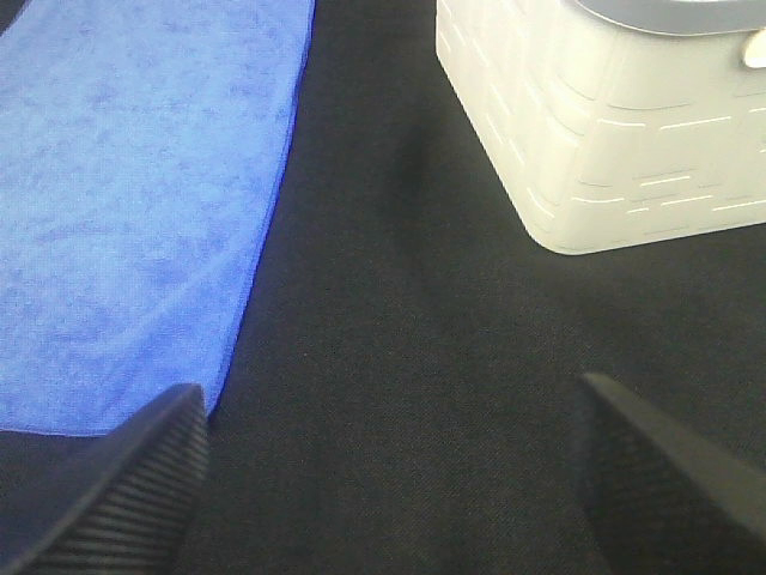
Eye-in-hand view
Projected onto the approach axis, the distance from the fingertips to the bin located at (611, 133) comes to 23.9 cm.
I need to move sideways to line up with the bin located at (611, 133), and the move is 13.3 cm right.
